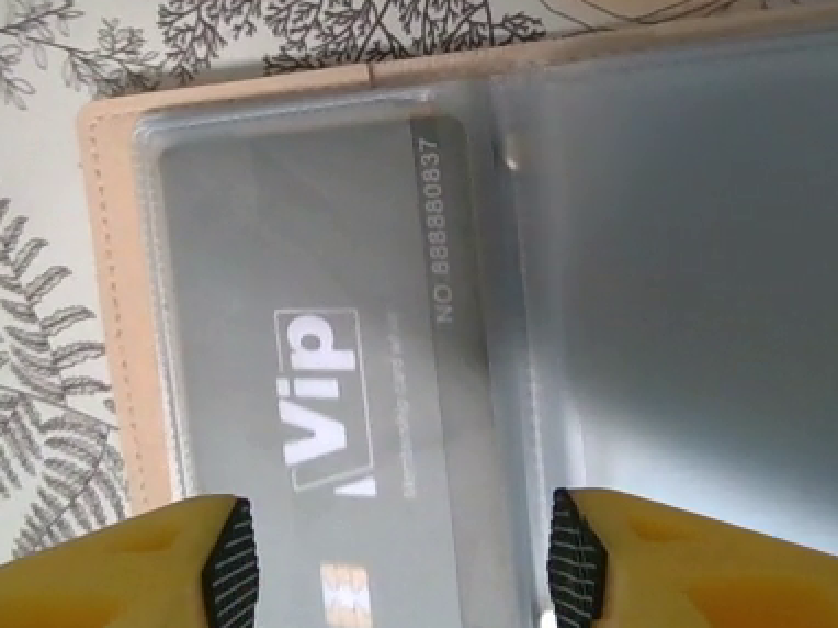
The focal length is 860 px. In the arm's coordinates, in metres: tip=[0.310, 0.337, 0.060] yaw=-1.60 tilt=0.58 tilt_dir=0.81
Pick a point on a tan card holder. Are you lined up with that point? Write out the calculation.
Tan card holder: at (112, 315)
Where the gripper would land: (505, 432)
Gap right in the image ≈ -0.078 m
Gap up in the image ≈ 0.012 m
Image right, in the arm's axes = (cos(yaw), sin(yaw)) = (cos(-1.60), sin(-1.60)) = (-0.029, -1.000)
Image up, in the arm's axes = (-sin(yaw), cos(yaw)) = (1.000, -0.029)
Move = gap right × image right + gap up × image up = -0.078 × (-0.029, -1.000) + 0.012 × (1.000, -0.029) = (0.014, 0.078) m
New position = tip + move = (0.310, 0.337) + (0.014, 0.078) = (0.324, 0.415) m
Length of the move = √(0.014² + 0.078²) = 0.079 m
Lined up (within 0.02 m)? 0.079 ≥ 0.02, so no
